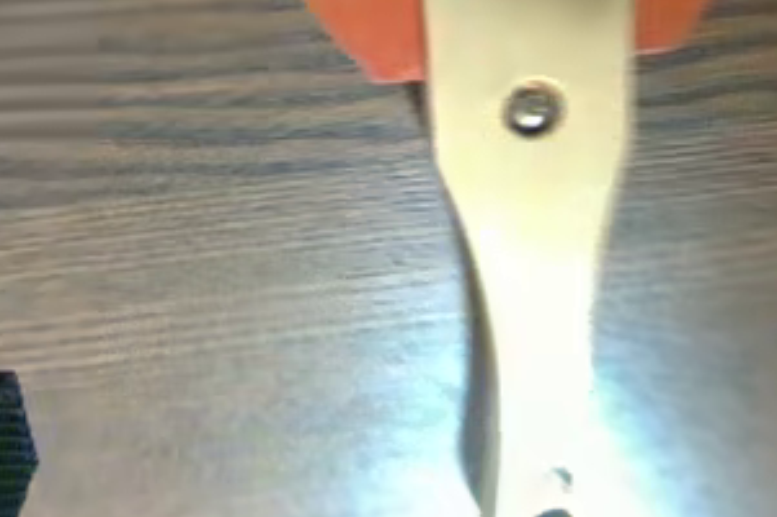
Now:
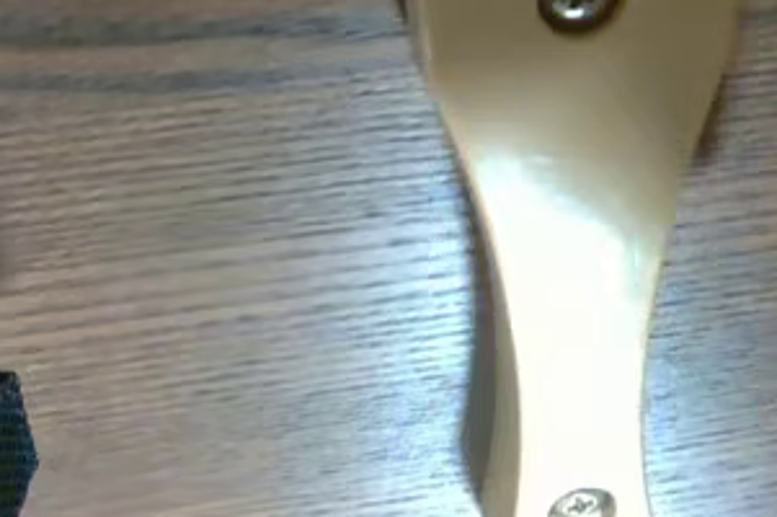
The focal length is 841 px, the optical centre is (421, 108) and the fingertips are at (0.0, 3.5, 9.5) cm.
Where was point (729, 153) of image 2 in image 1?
[642, 223]
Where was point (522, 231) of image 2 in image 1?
[504, 274]
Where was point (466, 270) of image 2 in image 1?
[468, 310]
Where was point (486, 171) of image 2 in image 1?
[479, 231]
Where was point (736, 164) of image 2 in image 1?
[648, 230]
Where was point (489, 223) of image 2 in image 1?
[479, 269]
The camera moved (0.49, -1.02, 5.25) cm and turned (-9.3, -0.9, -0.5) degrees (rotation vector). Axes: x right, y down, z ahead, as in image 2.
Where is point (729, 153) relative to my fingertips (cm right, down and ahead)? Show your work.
Match in image 1: (642, 223)
Lens distortion: small
With the camera's turn undone = (642, 223) rotated by (9.3, 0.9, 0.5) degrees = (654, 88)
Disparity in x = 654 - 729 = -75 px
Pixels from centre = 654 - 421 = 233 px
Depth = (focal length · move right - pixels from centre · move ahead) / disparity = (841 · 0.49 - 233 · 5.25) / (-75) = (412.09 - 1223.25) / (-75) = -811.16 / (-75) = 10.8 cm
Right of the camera = (x - centre x) · depth / focal length = (729 - 421) · 10.8 / 841 = 4.0 cm
Down from the camera = (y - centre y) · depth / focal length = (153 - 108) · 10.8 / 841 = 0.6 cm
Offset = (right, down, depth) - fingertips = (4.0, 0.6, 10.8) - (0.0, 3.5, 9.5) = (4.0, -2.9, 1.3) cm
Between the fingers? no
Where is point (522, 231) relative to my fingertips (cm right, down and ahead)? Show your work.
Match in image 1: (504, 274)
Lens distortion: small
With the camera's turn undone = (504, 274) rotated by (9.3, 0.9, 0.5) degrees = (515, 136)
Disparity in y = 136 - 231 = -95 px
Pixels from centre = 136 - 108 = 28 px
Depth = (focal length · move down - pixels from centre · move ahead) / disparity = (841 · (-1.02) - 28 · 5.25) / (-95) = (-857.82 - 147) / (-95) = -1004.82 / (-95) = 10.6 cm
Right of the camera = (x - centre x) · depth / focal length = (522 - 421) · 10.6 / 841 = 1.3 cm
Down from the camera = (y - centre y) · depth / focal length = (231 - 108) · 10.6 / 841 = 1.6 cm
Offset = (right, down, depth) - fingertips = (1.3, 1.6, 10.6) - (0.0, 3.5, 9.5) = (1.3, -1.9, 1.1) cm
Between the fingers? no
